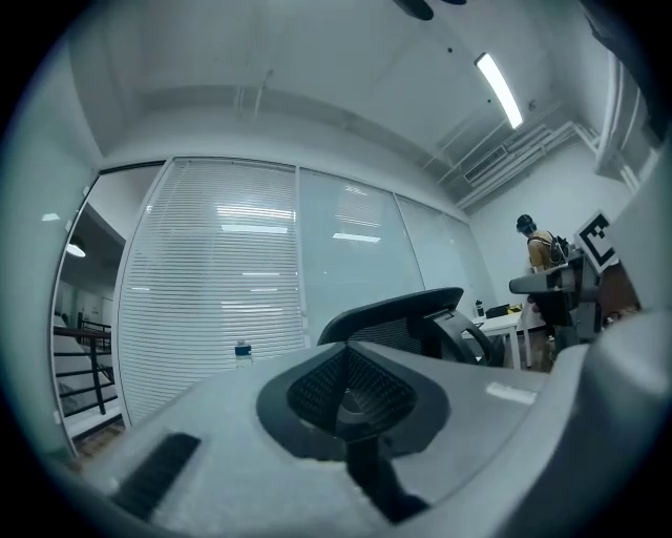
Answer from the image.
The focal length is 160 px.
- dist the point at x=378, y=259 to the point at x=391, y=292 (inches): 10.9
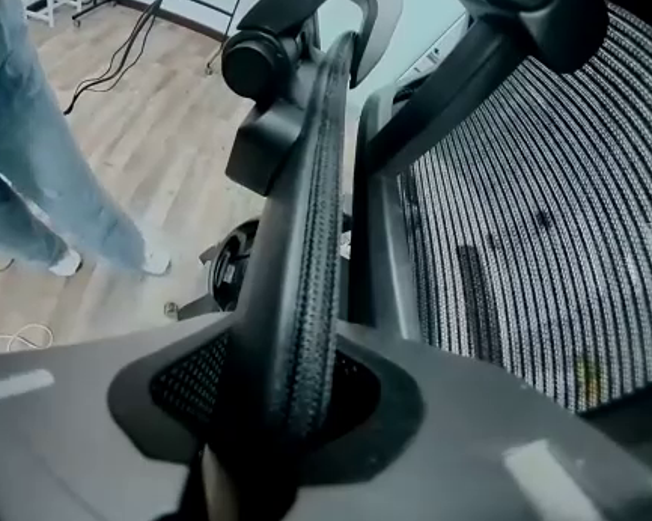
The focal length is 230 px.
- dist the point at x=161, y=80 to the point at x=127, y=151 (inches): 24.1
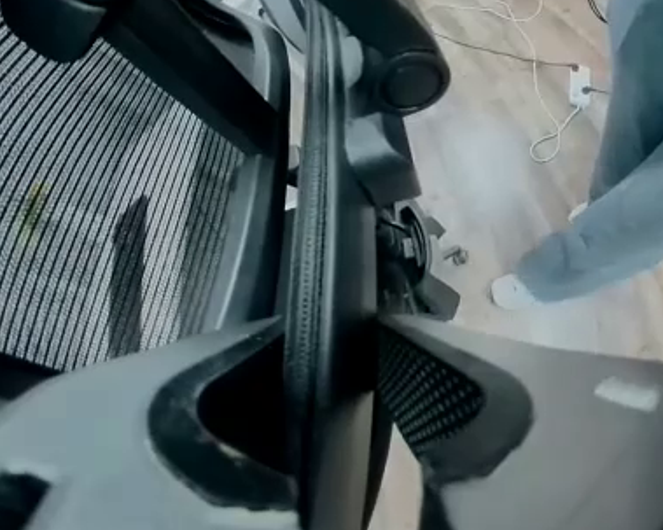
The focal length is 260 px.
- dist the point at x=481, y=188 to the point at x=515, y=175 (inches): 5.5
